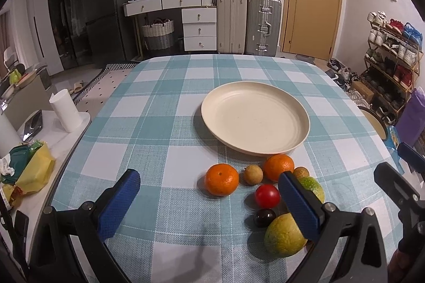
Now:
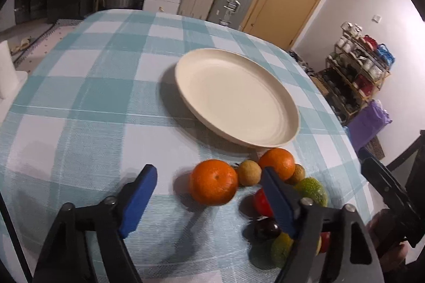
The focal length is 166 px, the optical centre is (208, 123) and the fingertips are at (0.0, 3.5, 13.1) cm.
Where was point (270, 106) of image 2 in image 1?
[285, 120]
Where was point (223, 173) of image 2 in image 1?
[225, 172]
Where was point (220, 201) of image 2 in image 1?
[223, 192]
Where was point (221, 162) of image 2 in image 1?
[225, 165]
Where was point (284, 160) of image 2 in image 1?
[282, 162]
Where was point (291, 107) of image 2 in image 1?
[304, 118]
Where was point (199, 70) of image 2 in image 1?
[221, 102]
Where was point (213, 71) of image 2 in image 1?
[233, 101]
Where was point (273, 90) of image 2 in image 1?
[289, 107]
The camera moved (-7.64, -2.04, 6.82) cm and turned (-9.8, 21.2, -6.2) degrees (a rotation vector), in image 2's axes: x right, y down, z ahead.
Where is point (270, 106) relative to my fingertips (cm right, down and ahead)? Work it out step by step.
Same point in image 1: (285, 120)
Lens distortion: too large to triangulate
Depth: about 29.5 cm
Right of the camera: about 11.5 cm
Down from the camera: about -3.2 cm
From the fingertips = (right, down, depth) - fingertips = (11.5, -3.2, 29.5) - (0.0, 3.5, 13.1) = (11.5, -6.7, 16.4) cm
Would closing now pinch that exact spot? no
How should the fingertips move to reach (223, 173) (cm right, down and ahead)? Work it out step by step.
Same point in image 1: (225, 172)
Lens distortion: small
With the camera's turn undone = (225, 172) rotated by (9.8, -21.2, 6.2) degrees = (159, 141)
Disparity in x = 159 - 223 = -64 px
Pixels from centre = 159 - 208 = -49 px
Depth = (focal length * move right - pixels from centre * move ahead) / disparity = (166 * (-7.64) - (-49) * 6.82) / (-64) = (-1268.24 - (-334.18)) / (-64) = -934.06 / (-64) = 14.6 cm
Right of the camera: about 1.3 cm
Down from the camera: about 4.6 cm
From the fingertips = (right, down, depth) - fingertips = (1.3, 4.6, 14.6) - (0.0, 3.5, 13.1) = (1.3, 1.1, 1.5) cm
Would closing now pinch that exact spot? maybe
